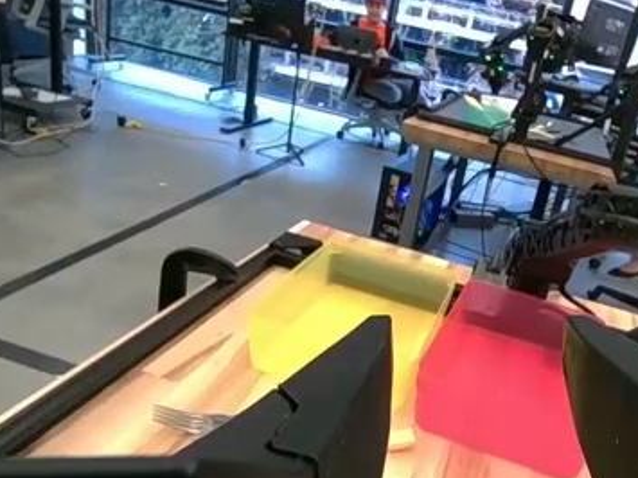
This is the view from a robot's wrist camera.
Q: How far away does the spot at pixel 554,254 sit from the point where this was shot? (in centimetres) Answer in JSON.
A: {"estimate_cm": 64.8}
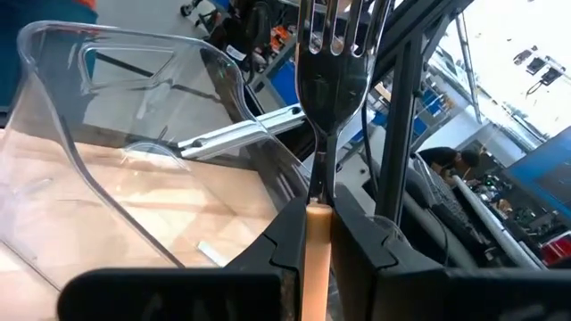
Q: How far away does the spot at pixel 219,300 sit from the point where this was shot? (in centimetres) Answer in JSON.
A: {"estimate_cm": 3.5}
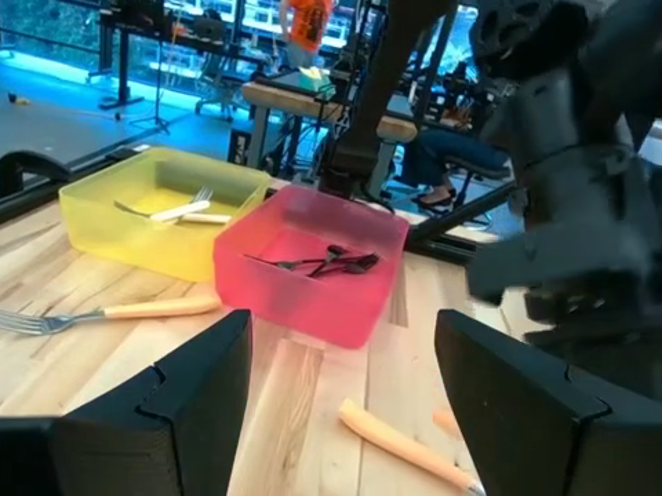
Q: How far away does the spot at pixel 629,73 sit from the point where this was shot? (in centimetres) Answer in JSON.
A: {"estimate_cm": 19.9}
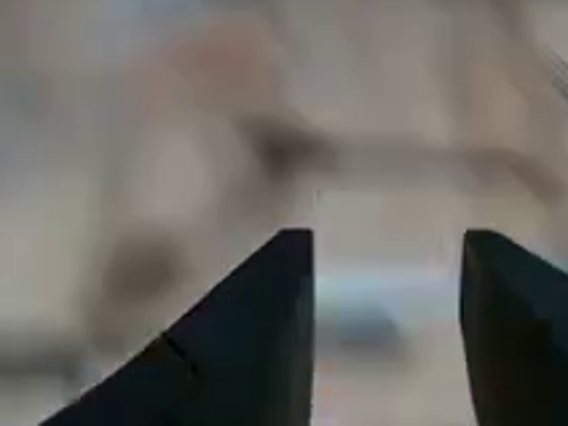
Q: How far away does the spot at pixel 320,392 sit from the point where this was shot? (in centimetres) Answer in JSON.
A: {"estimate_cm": 40.3}
